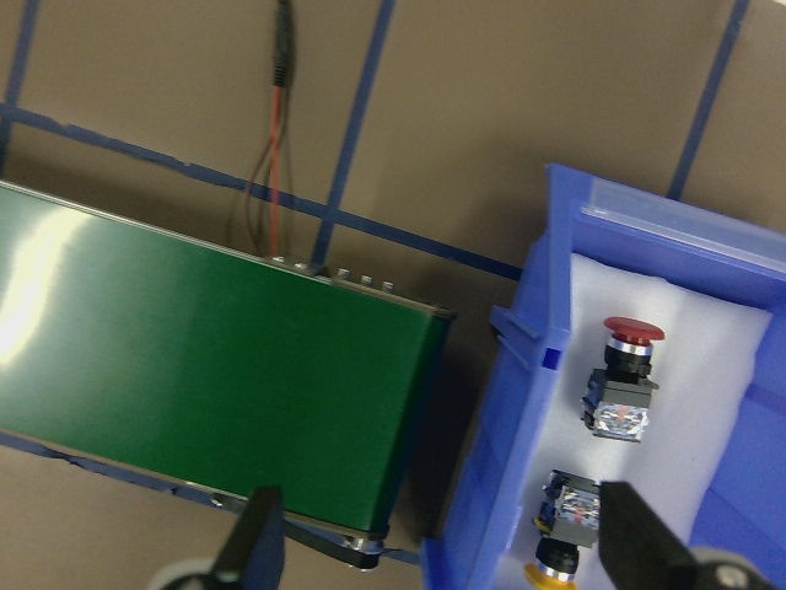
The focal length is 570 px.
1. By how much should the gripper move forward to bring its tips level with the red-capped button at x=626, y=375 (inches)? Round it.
9 in
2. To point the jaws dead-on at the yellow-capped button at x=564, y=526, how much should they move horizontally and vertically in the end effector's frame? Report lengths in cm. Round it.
10 cm to the right and 12 cm down
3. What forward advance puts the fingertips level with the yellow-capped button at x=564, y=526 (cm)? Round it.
22 cm
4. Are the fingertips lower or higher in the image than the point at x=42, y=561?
higher
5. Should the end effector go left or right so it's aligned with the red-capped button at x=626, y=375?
right
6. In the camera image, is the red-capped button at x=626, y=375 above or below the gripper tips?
above
